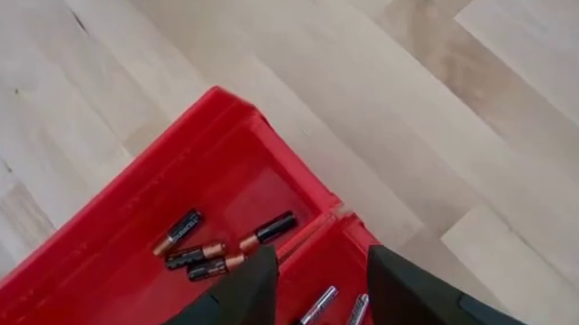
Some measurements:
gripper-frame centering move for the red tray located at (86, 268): left by 15.9 centimetres, down by 8.6 centimetres
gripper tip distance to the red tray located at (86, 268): 22.8 centimetres
